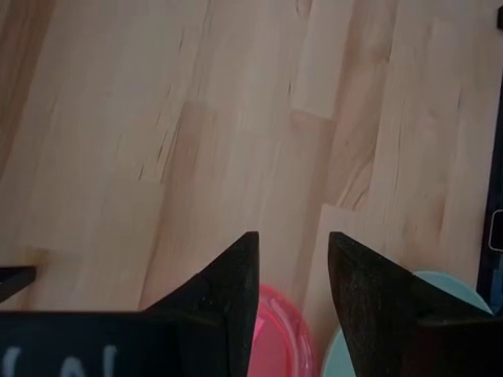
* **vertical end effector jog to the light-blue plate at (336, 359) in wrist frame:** 7.4 inches down
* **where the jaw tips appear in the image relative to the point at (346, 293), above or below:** Above
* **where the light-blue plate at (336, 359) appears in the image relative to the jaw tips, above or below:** Below
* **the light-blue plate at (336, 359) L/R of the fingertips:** Right
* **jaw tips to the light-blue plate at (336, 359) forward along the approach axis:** 5.3 inches
